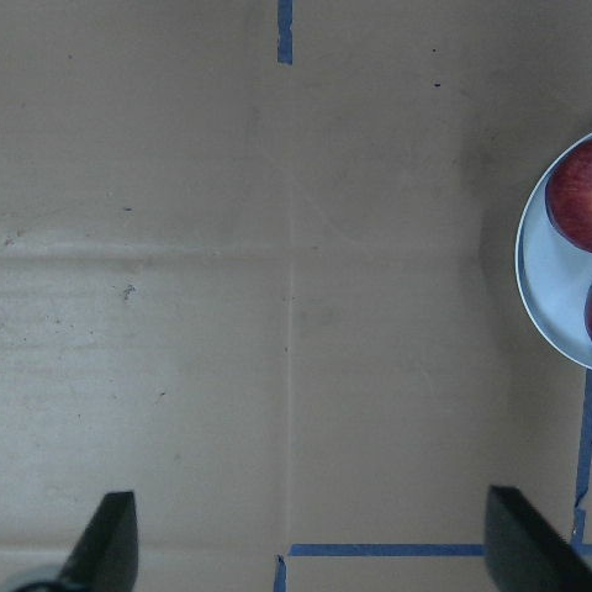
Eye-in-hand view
Input: Which side of the image should the plate at column 556, row 271 move toward to become horizontally centred?
Output: left
Input: Which way in the image should the gripper move, vertically, to close in on the plate at column 556, row 271? Reply with up or down.
Output: up
